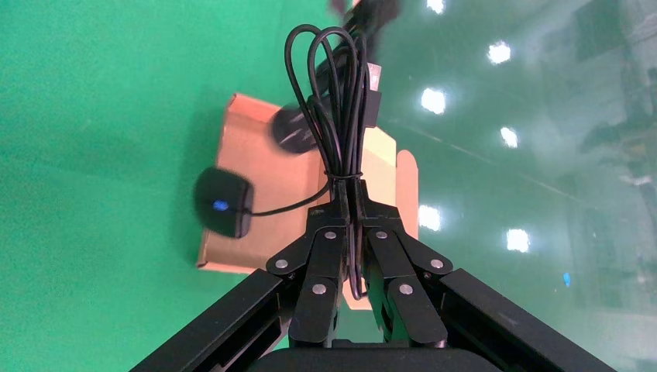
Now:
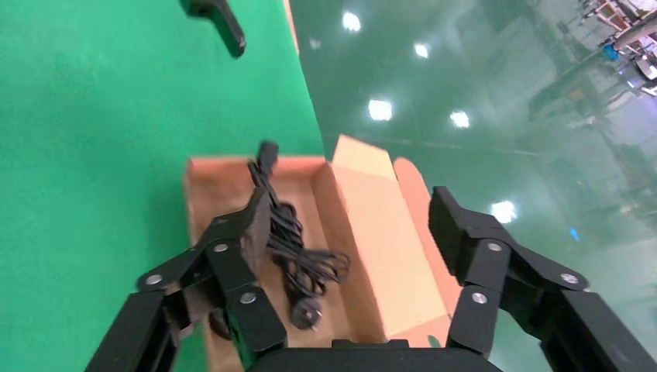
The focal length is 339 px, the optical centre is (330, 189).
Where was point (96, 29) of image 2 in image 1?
out of view
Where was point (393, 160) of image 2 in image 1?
[398, 150]
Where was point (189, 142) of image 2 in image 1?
[238, 79]
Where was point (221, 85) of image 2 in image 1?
[278, 41]
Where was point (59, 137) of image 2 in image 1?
[147, 46]
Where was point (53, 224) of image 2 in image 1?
[128, 108]
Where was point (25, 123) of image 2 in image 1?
[127, 28]
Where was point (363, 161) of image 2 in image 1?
[373, 141]
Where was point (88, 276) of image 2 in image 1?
[140, 152]
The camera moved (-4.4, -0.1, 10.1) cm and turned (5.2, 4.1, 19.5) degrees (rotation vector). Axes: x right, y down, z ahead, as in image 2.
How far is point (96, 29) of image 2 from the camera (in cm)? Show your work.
In image 1: out of view, so can't triangulate
Depth ~ 42.9 cm
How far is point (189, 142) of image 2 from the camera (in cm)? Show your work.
In image 1: (238, 79)
Lens distortion: small
With the camera's turn undone = (238, 79) rotated by (-5.2, -4.1, -19.5) degrees = (187, 150)
Shift in y = 150 - 142 = 8 px, too small to triangulate
Depth ~ 42.2 cm
